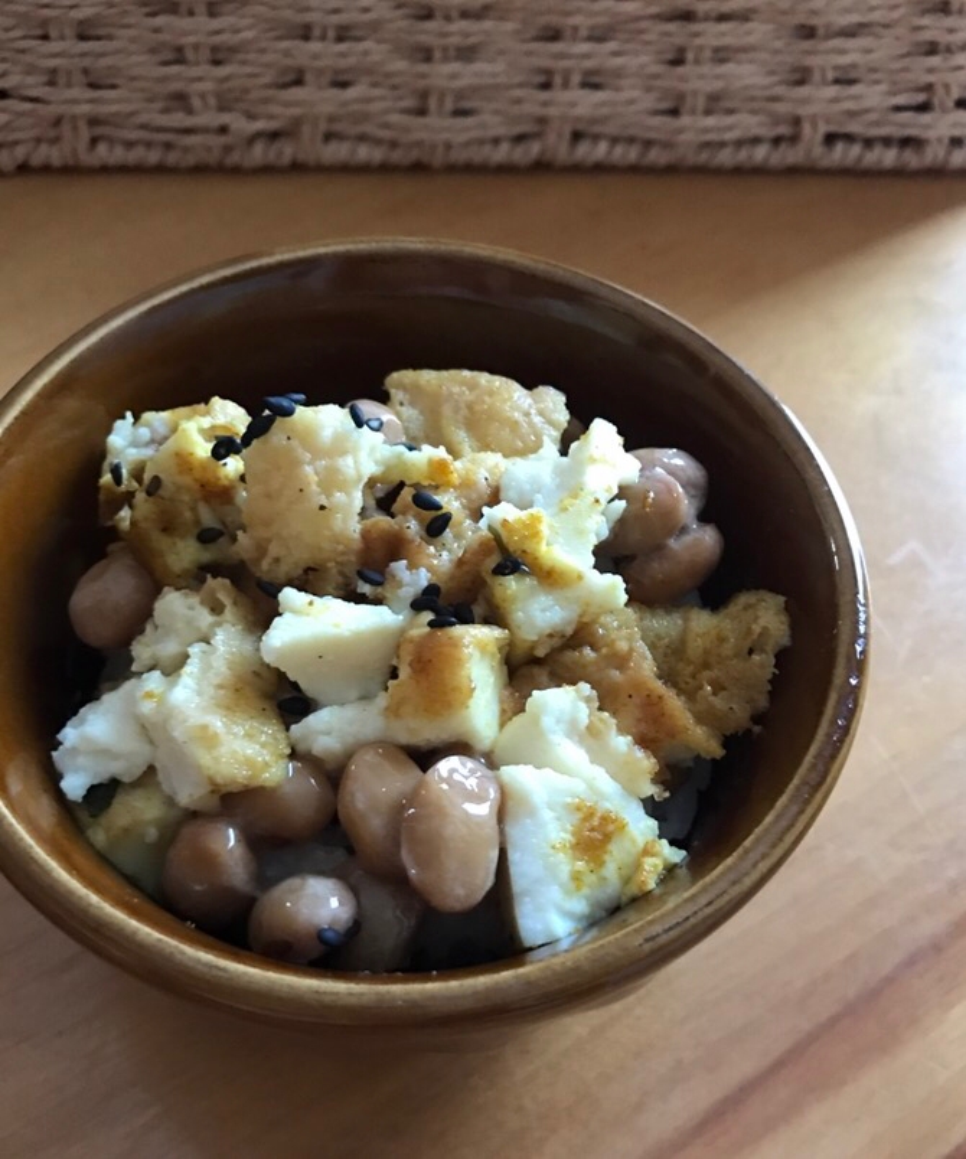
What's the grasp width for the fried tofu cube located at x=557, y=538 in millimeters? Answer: 17 mm
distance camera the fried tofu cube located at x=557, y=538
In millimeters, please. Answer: Maybe 217 mm.
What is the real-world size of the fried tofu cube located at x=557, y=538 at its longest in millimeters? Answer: I'd put the fried tofu cube located at x=557, y=538 at 28 mm.
